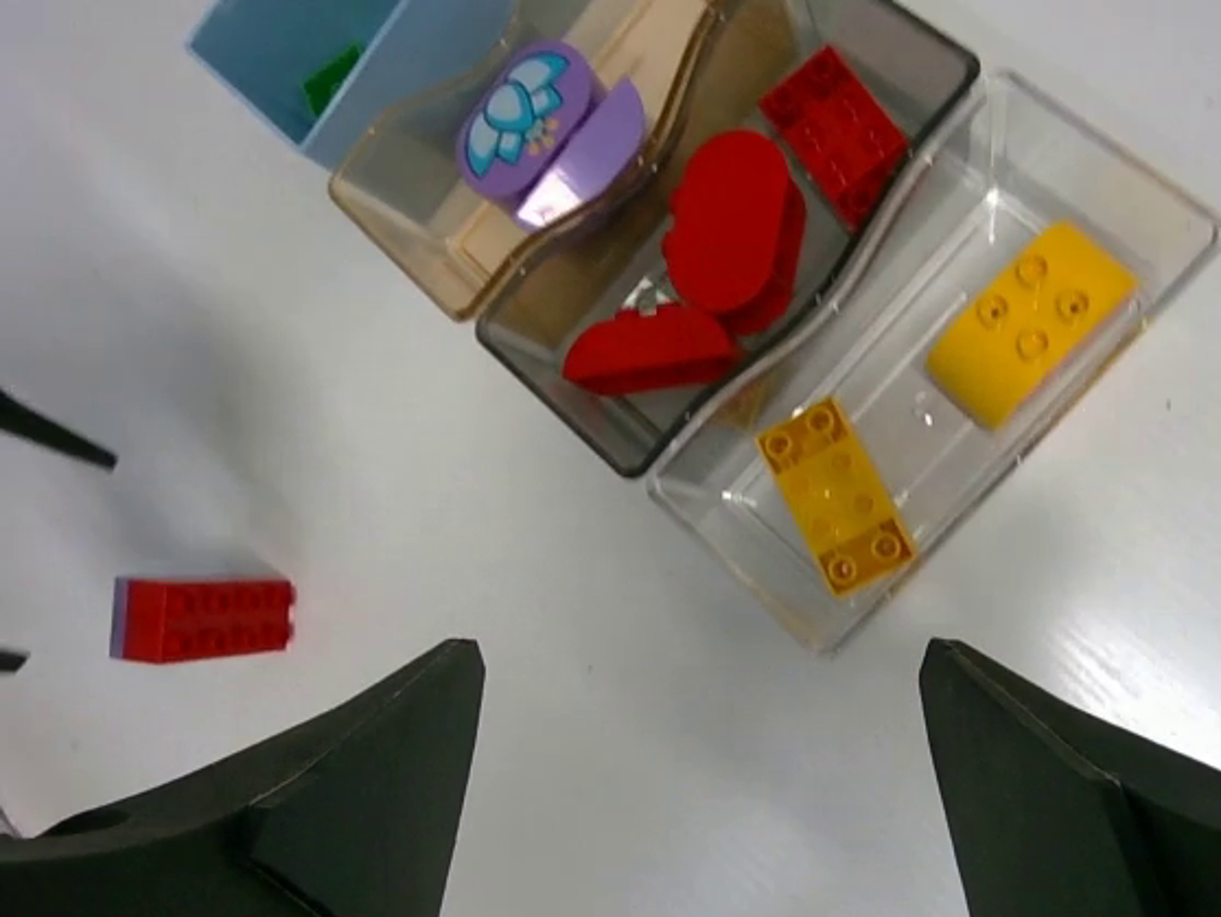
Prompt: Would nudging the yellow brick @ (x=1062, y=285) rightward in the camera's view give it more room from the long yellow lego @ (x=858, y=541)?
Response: yes

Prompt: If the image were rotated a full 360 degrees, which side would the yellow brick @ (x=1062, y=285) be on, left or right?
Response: right

